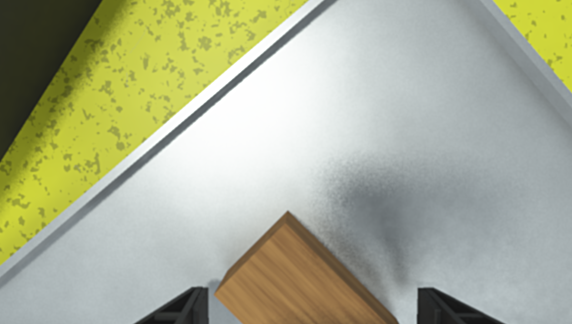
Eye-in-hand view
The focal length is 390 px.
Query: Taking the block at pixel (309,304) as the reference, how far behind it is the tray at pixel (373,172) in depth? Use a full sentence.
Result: The tray at pixel (373,172) sits deeper in the scene than the block at pixel (309,304), by 2.0 centimetres.
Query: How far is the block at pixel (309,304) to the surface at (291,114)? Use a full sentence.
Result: The distance of the block at pixel (309,304) from the surface at (291,114) is about 6.5 centimetres.
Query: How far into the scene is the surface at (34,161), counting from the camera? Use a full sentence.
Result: The surface at (34,161) sits 15.3 centimetres from the camera.
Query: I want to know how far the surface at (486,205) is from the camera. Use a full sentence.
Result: Measured from the camera, the surface at (486,205) is 14.4 centimetres away.
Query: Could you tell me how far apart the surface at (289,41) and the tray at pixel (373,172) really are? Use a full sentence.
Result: The surface at (289,41) and the tray at pixel (373,172) are 5.7 centimetres apart.
